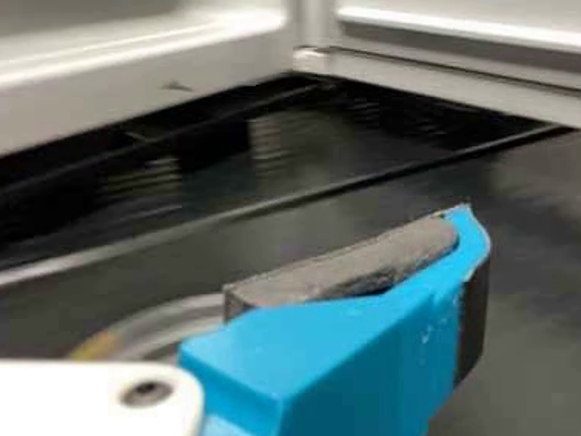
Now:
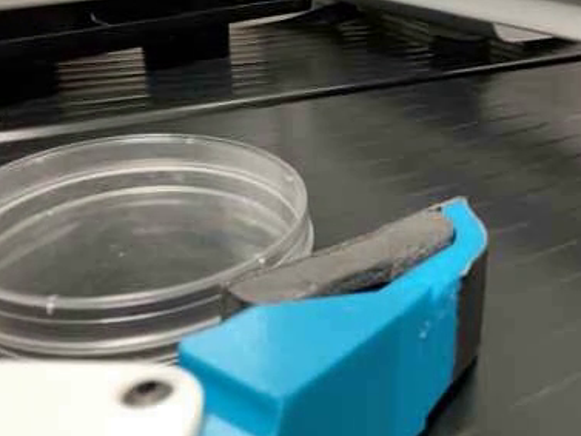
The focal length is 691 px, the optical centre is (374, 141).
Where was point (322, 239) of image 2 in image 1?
hidden
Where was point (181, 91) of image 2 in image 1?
[213, 197]
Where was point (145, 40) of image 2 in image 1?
[177, 147]
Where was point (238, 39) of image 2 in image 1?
[259, 131]
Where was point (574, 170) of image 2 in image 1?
[580, 260]
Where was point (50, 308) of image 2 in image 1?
out of view
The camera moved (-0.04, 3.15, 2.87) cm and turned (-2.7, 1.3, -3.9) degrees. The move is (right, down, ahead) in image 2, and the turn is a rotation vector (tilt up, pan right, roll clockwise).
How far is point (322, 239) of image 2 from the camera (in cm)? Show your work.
Match in image 1: hidden, so can't triangulate
Depth ≈ 21.7 cm
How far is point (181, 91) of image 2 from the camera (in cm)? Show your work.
Match in image 1: (213, 197)
Lens distortion: small
Corrected for the turn = (213, 197) rotated by (2.7, -1.3, 3.9) degrees = (194, 153)
Disparity in y = 153 − 91 = 62 px
Pixels from centre = 153 − 141 = 12 px
Depth = (focal length × move down − pixels from centre × move ahead) ÷ disparity = (691 × 3.15 − 12 × 2.87) ÷ 62 = (2176.65 − 34.44) ÷ 62 = 2142.21 ÷ 62 = 34.6 cm
